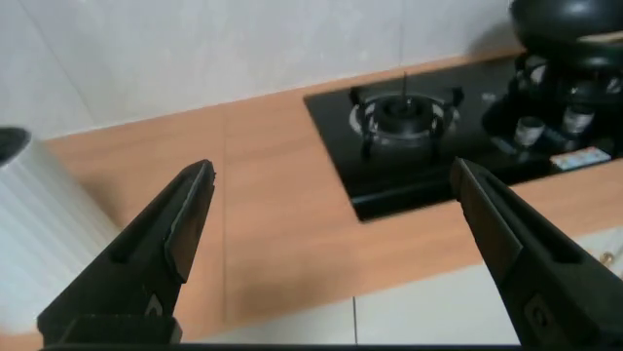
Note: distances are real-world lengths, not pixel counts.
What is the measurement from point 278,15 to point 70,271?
0.65 meters

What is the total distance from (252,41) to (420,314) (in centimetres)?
67.9

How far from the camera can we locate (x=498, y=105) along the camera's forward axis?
0.65 metres

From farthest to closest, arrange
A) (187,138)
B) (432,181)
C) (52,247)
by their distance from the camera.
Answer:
(187,138)
(432,181)
(52,247)

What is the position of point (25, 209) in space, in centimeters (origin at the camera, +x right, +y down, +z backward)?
(-29.2, 3.7, -32.5)

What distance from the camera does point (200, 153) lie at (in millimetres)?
637

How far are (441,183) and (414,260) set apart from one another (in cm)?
15.2

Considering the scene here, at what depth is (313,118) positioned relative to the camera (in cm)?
68.9

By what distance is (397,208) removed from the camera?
47.7cm

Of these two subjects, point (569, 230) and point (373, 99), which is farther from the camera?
point (373, 99)

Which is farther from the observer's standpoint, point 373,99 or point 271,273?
point 373,99

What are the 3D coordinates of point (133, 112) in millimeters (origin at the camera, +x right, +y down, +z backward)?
(-445, -153, -802)

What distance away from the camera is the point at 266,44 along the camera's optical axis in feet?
2.57

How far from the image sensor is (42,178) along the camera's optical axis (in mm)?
342

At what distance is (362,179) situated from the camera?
1.737ft

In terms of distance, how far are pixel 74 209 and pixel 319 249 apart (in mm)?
306

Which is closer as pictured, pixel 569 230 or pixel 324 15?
pixel 569 230

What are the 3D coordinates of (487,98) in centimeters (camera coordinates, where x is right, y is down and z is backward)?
(37.7, -15.8, -67.8)

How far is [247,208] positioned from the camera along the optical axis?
50.8cm

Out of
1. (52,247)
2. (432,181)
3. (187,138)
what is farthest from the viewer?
(187,138)

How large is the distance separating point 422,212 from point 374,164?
0.413 ft

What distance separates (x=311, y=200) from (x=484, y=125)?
0.37 meters

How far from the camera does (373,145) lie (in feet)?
1.95
